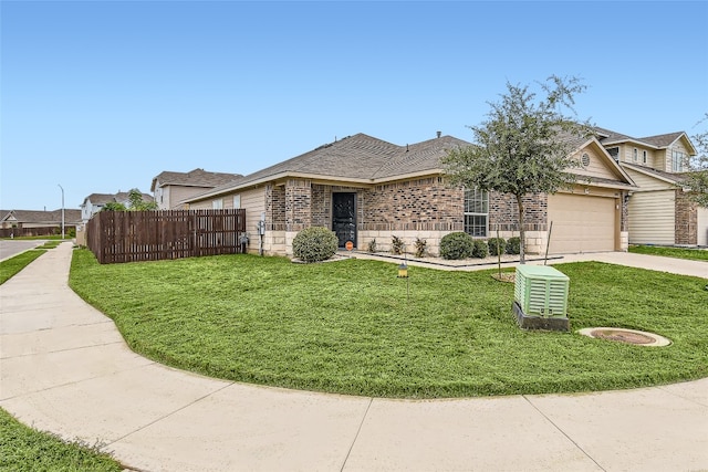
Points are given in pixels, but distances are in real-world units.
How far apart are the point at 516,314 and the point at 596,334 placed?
1.13 metres

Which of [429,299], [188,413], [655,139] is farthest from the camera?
[655,139]

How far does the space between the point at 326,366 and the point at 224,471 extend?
1.79m

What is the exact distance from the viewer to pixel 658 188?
21.2m

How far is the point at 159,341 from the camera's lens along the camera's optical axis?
5.17m

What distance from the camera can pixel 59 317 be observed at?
6875 mm

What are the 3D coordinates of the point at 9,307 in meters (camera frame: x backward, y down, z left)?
(-7.81, 1.46, 7.01)

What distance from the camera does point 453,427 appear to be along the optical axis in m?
3.02

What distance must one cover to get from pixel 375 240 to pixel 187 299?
8.91 metres

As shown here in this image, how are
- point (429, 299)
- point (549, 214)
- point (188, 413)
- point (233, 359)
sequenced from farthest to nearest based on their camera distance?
point (549, 214)
point (429, 299)
point (233, 359)
point (188, 413)

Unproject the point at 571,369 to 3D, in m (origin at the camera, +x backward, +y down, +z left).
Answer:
(-4.08, 1.42, -2.31)

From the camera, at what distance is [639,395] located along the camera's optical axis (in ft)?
11.9

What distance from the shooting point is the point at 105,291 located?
29.9 feet

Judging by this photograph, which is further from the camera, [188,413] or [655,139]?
[655,139]

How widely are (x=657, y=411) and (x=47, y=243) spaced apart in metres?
48.0

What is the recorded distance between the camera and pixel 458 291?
8125 millimetres

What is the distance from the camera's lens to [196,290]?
898 centimetres

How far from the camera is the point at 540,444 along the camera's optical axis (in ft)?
9.06

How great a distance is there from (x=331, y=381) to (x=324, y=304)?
3.39 metres

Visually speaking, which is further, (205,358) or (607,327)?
(607,327)

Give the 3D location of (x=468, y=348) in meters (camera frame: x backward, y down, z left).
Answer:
(-4.78, 1.40, -1.42)

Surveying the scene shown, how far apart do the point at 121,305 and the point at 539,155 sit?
9729 millimetres

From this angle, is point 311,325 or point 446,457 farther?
point 311,325
